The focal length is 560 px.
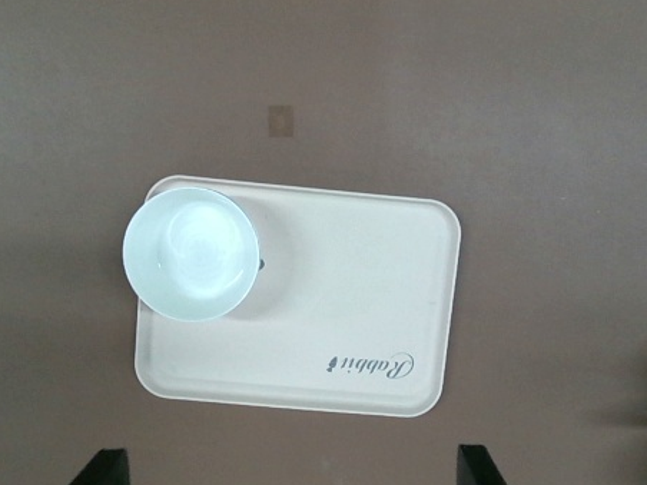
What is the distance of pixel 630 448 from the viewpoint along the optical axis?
580 millimetres

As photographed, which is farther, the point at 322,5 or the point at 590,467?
the point at 590,467

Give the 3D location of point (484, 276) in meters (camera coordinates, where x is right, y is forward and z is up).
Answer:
(0.163, 0.558, -0.035)

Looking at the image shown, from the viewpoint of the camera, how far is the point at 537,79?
54.0 centimetres

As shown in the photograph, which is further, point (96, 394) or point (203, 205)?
point (96, 394)

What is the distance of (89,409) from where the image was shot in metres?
0.562

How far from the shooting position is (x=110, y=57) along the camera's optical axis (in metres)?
0.529

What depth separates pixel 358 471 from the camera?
0.575m

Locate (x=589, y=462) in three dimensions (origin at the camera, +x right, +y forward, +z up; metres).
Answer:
(0.283, 0.580, -0.235)

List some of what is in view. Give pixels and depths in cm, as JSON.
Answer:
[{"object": "bowl", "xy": [192, 255], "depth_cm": 52.7}, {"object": "tray", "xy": [355, 328], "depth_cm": 55.7}]

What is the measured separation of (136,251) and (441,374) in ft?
1.054

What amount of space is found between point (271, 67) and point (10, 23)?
0.248 m

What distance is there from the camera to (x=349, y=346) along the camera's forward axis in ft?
1.835

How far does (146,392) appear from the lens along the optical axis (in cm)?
56.1

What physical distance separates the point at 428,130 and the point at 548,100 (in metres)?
0.123

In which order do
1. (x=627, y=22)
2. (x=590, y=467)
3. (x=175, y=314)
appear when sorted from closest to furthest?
(x=175, y=314)
(x=627, y=22)
(x=590, y=467)

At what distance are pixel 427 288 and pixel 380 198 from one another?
10.2 cm

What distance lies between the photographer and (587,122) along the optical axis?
21.45 inches
